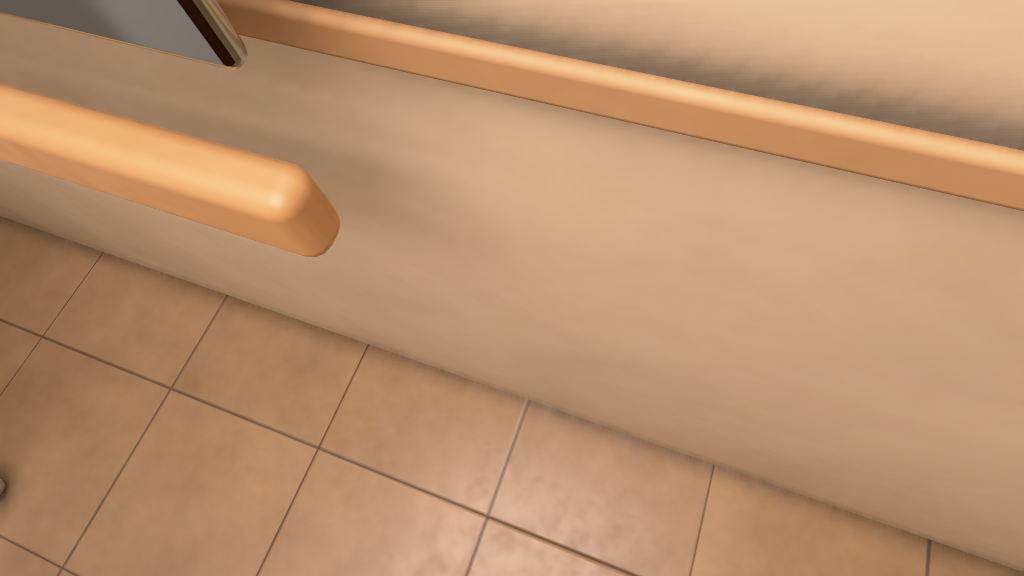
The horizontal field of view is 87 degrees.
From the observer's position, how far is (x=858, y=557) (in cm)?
102.5

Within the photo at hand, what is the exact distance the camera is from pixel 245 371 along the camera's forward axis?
1278 mm

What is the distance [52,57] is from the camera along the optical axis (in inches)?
20.40

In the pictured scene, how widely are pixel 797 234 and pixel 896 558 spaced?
1.003 metres

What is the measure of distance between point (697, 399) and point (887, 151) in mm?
569

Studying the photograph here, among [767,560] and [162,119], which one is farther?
[767,560]

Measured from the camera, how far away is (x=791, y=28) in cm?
23.7

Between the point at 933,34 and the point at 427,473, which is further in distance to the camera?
the point at 427,473

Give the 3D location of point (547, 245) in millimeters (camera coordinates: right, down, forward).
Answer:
(33, -39, 503)

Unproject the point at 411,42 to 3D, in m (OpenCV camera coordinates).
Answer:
(-0.053, -0.129, 0.288)

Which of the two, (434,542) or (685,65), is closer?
(685,65)

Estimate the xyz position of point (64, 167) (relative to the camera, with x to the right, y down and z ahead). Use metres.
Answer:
(-0.306, -0.082, 0.374)

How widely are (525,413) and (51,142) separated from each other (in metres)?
0.968

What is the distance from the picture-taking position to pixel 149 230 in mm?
1029

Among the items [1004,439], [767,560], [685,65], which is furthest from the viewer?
[767,560]

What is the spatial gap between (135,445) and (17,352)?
0.439 metres

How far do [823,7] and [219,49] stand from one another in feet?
0.845

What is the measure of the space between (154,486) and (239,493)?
19.7cm

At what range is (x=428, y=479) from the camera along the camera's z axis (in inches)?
45.11

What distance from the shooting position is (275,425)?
4.002 feet

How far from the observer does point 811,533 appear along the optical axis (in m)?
1.047

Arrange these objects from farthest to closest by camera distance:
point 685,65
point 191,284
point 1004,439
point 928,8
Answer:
point 191,284
point 1004,439
point 685,65
point 928,8

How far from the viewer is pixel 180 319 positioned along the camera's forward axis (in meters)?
1.348
